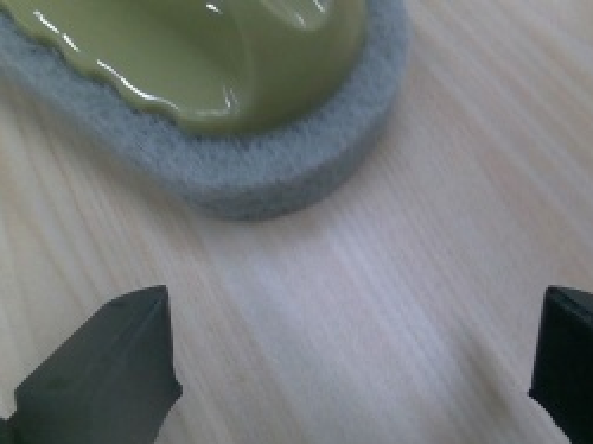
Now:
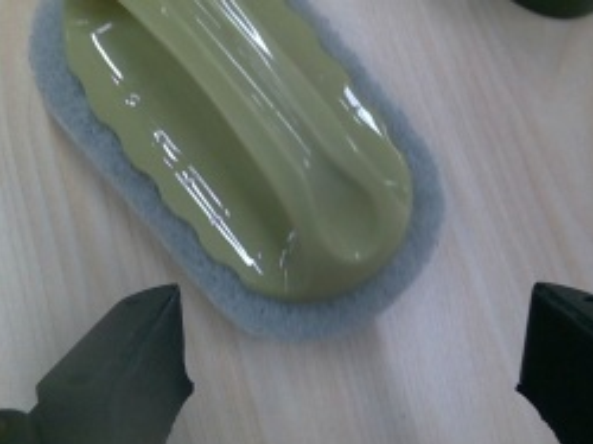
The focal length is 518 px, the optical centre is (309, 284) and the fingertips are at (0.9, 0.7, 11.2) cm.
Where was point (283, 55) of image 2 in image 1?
out of view
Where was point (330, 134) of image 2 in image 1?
out of view
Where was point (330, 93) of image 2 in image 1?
out of view
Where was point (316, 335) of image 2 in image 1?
[287, 166]
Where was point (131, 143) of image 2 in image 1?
[24, 13]
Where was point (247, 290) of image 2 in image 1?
[189, 136]
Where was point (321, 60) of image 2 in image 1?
out of view
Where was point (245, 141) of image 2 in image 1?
out of view
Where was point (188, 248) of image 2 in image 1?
[107, 106]
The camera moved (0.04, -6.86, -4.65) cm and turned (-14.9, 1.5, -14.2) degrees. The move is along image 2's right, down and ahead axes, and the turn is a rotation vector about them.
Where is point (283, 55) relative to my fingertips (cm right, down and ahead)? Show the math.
Same point in image 1: out of view, so can't triangulate
Depth ~ 13.8 cm
Right of the camera = (x - centre x) * depth / focal length = (283 - 309) * 13.8 / 518 = -0.7 cm
Down from the camera = (y - centre y) * depth / focal length = (55 - 284) * 13.8 / 518 = -6.1 cm
From the fingertips = (right, down, depth) - fingertips = (-0.7, -6.1, 13.8) - (0.9, 0.7, 11.2) = (-1.6, -6.8, 2.6) cm
Would the fingertips close on that exact spot? no
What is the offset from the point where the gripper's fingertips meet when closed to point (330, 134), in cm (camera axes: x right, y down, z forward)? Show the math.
Same point in image 1: out of view, so can't triangulate
Depth ~ 13.7 cm
Right of the camera = (x - centre x) * depth / focal length = (330 - 309) * 13.7 / 518 = 0.6 cm
Down from the camera = (y - centre y) * depth / focal length = (134 - 284) * 13.7 / 518 = -4.0 cm
From the fingertips = (right, down, depth) - fingertips = (0.6, -4.0, 13.7) - (0.9, 0.7, 11.2) = (-0.3, -4.7, 2.5) cm
Would the fingertips close on that exact spot? no
